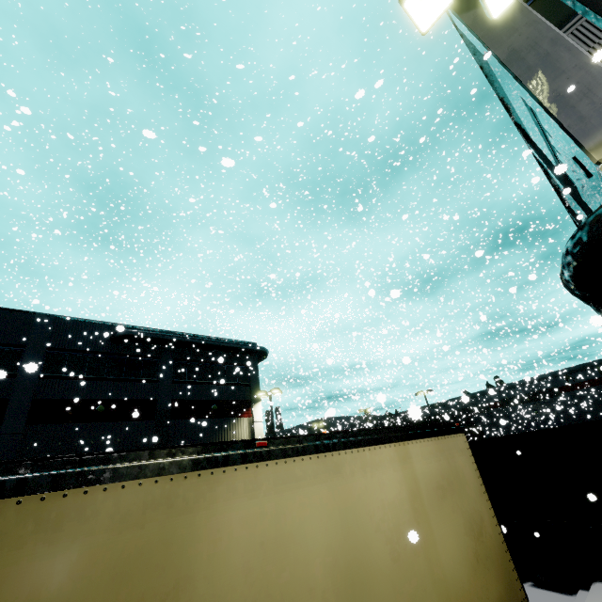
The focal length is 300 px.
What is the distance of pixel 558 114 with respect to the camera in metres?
6.08

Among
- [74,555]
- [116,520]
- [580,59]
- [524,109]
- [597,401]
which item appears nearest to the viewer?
[74,555]

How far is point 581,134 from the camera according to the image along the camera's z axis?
5711 millimetres

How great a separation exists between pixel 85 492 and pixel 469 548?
5.24 metres

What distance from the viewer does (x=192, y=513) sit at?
2521mm

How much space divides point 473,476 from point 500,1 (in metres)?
8.18

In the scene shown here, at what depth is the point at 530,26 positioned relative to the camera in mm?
6855

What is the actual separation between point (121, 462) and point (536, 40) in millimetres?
10637

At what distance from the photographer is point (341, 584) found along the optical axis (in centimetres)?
304

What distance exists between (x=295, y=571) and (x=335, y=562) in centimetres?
51

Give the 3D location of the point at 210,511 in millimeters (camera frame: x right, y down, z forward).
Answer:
(-787, 1822, 2609)

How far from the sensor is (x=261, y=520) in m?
2.83

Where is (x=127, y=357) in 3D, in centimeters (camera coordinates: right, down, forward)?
(-1290, 423, 2238)

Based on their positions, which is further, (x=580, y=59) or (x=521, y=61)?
(x=521, y=61)

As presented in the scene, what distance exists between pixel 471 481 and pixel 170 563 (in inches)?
205

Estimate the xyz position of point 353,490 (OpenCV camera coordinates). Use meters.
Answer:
(0.63, 2.30, 3.65)

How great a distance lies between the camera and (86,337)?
2127cm

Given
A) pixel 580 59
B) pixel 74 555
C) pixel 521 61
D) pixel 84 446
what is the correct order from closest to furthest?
pixel 74 555, pixel 580 59, pixel 521 61, pixel 84 446

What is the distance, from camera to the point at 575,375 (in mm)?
47188

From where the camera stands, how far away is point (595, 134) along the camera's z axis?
5547 mm

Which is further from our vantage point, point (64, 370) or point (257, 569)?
point (64, 370)

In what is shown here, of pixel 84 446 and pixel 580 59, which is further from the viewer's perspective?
pixel 84 446

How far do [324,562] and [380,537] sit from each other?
93 cm
